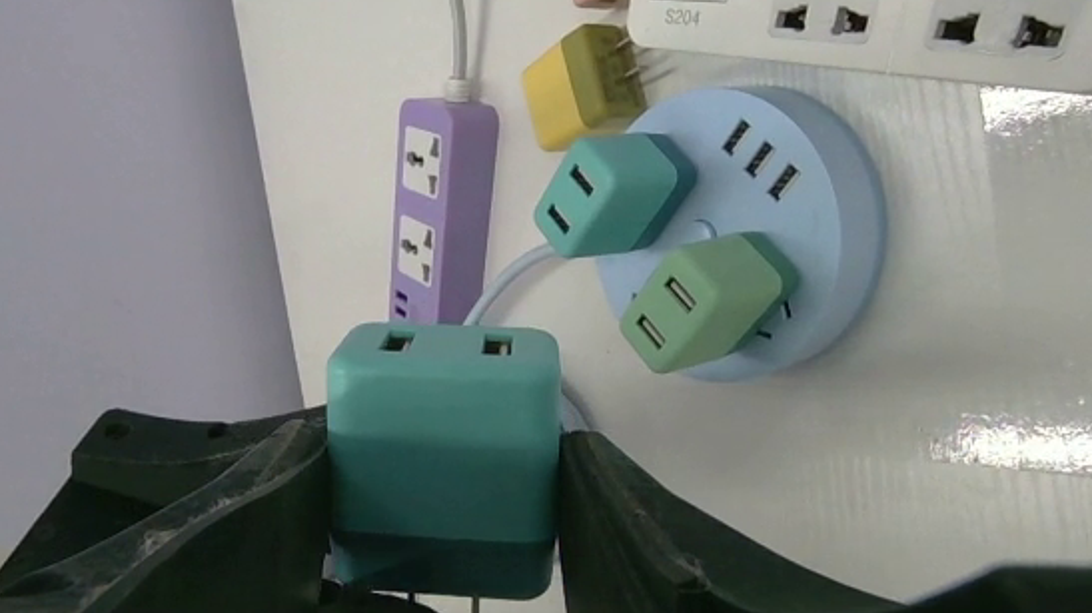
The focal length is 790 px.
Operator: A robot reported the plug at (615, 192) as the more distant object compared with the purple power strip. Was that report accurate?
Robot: No
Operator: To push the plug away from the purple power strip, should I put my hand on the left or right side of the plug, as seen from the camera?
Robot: Left
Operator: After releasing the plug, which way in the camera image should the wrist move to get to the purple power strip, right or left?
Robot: Left
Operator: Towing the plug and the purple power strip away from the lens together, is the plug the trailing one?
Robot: Yes
